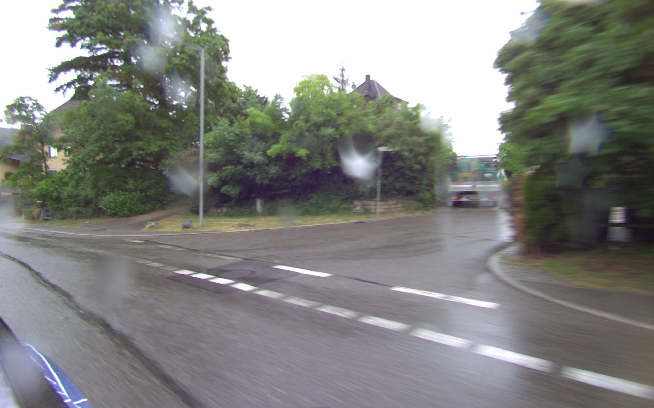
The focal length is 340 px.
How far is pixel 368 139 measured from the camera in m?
16.2

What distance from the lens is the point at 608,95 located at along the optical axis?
4.29 m

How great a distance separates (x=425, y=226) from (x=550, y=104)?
25.7ft

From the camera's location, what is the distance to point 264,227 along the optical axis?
14.5 metres

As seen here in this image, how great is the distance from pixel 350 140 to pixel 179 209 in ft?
45.5

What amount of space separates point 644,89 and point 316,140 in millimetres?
13711

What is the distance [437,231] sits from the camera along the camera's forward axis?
37.5 feet

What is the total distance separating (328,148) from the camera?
51.7 feet

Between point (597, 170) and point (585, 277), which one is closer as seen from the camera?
point (597, 170)

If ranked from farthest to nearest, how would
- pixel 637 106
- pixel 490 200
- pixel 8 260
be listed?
pixel 490 200, pixel 8 260, pixel 637 106

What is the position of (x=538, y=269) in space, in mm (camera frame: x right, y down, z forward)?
(4041, 1204, 6350)

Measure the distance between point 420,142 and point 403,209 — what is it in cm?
315

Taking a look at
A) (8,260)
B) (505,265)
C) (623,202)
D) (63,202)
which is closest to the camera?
(623,202)

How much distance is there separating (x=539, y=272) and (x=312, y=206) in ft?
41.3

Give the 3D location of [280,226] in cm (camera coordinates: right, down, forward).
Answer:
(-178, 101, 1452)

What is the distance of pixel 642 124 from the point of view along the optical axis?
405cm

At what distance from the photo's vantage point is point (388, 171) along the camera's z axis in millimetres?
15773

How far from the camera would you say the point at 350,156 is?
17764mm

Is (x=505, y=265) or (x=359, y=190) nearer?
(x=505, y=265)

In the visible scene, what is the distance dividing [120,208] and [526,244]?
73.2 feet

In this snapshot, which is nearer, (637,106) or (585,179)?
(637,106)

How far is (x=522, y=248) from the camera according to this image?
27.1 ft

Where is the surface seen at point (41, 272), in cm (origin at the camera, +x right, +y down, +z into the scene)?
(-661, 161, 800)
